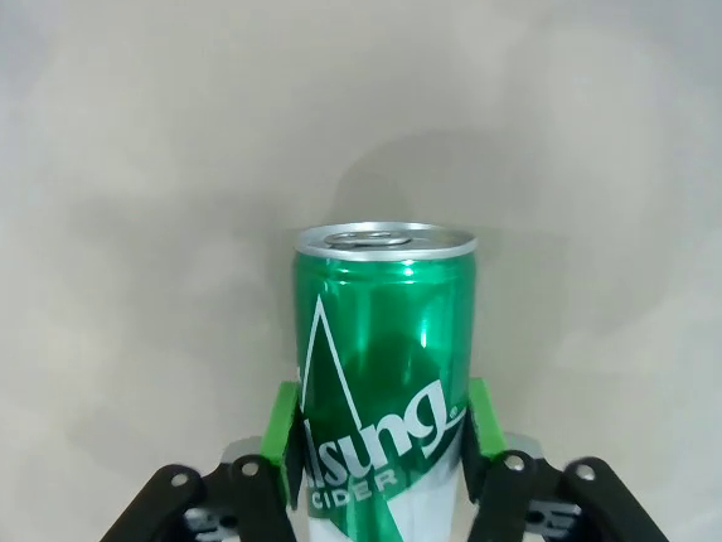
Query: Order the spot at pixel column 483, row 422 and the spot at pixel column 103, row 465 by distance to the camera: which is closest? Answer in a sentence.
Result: Comparing the spot at pixel column 483, row 422 and the spot at pixel column 103, row 465, the smaller distance from the camera belongs to the spot at pixel column 483, row 422.
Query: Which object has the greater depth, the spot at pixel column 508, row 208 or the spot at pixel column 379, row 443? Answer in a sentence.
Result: Between the spot at pixel column 508, row 208 and the spot at pixel column 379, row 443, the one lying at greater depth is the spot at pixel column 508, row 208.
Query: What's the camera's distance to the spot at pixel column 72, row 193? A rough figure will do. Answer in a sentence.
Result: The scene depth at the spot at pixel column 72, row 193 is 15cm.
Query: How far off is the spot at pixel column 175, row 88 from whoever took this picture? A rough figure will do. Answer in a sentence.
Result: The z-distance from the camera to the spot at pixel column 175, row 88 is 14cm.
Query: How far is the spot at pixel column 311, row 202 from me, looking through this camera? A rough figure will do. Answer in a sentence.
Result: From the viewpoint of this photo, the spot at pixel column 311, row 202 is 15cm away.
